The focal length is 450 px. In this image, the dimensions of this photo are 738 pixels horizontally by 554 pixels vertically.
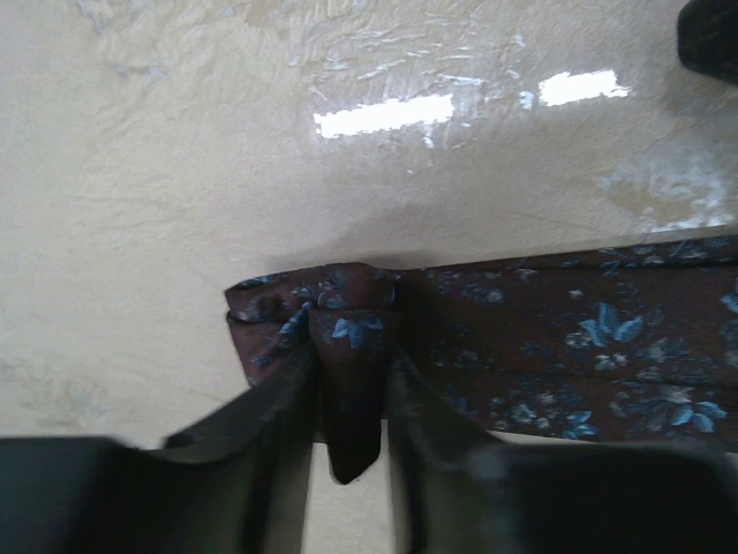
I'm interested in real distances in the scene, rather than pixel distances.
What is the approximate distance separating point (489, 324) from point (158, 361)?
15.7 cm

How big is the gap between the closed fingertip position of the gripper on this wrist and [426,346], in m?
0.025

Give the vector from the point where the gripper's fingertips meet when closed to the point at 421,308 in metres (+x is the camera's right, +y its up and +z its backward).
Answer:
(0.023, 0.015, 0.003)

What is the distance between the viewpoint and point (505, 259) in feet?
0.464

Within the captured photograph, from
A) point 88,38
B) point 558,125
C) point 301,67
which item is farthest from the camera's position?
point 88,38

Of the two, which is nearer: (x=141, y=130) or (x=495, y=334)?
(x=495, y=334)

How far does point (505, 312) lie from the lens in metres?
0.136

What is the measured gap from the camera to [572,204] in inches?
5.19

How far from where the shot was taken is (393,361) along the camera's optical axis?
0.123 m

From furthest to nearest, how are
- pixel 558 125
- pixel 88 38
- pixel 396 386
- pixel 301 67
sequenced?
pixel 88 38, pixel 301 67, pixel 558 125, pixel 396 386

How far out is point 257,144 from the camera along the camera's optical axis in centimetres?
16.2

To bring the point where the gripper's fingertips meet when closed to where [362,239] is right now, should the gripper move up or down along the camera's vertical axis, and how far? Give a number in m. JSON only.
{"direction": "up", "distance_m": 0.039}

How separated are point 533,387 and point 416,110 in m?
0.094

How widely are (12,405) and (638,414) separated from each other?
1.065 ft

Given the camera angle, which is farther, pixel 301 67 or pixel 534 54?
pixel 301 67

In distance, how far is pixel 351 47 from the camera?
141mm

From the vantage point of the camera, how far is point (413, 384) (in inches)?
4.15

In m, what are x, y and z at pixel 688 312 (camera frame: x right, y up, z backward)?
(0.083, -0.008, -0.119)

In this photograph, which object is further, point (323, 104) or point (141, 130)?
point (141, 130)

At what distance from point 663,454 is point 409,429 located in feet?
0.170

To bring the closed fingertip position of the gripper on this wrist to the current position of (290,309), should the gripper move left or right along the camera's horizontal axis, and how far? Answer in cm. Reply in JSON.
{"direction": "left", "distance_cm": 1.9}

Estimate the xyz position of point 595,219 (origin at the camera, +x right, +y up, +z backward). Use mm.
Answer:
(64, 18, -131)

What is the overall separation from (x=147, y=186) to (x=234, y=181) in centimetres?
4.4

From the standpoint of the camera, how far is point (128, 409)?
22.8 centimetres

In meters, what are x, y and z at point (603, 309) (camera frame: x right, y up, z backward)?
(0.064, -0.008, -0.126)

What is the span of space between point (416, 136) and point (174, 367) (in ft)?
0.498

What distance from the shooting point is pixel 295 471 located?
0.101 m
